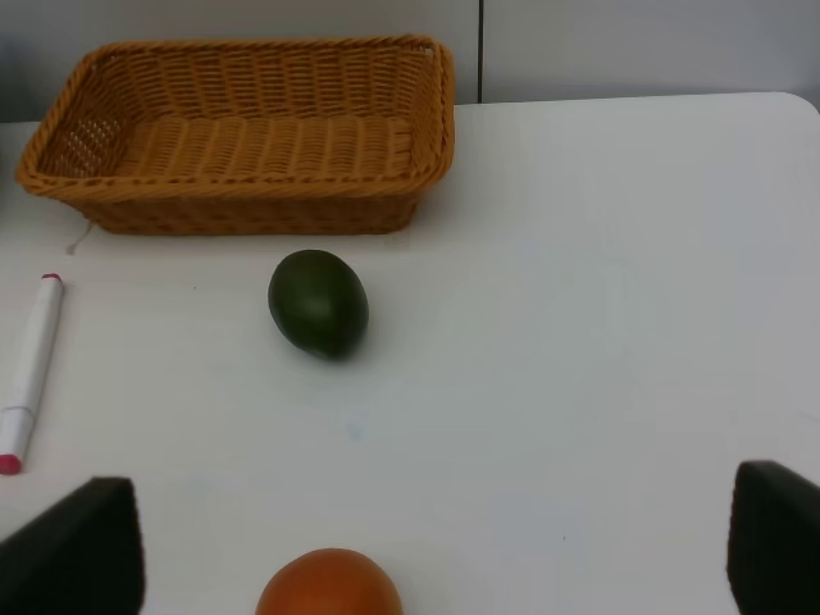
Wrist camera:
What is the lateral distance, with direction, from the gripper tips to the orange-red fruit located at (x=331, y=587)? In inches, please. For the orange-red fruit located at (x=331, y=587): 1.4 in to the left.
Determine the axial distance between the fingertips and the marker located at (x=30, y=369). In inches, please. About 13.4 in along the axis.
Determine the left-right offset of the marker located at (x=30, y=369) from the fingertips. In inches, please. About 9.5 in to the left, I think.
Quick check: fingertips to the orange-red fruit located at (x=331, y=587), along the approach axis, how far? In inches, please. That'd be 6.5 in.
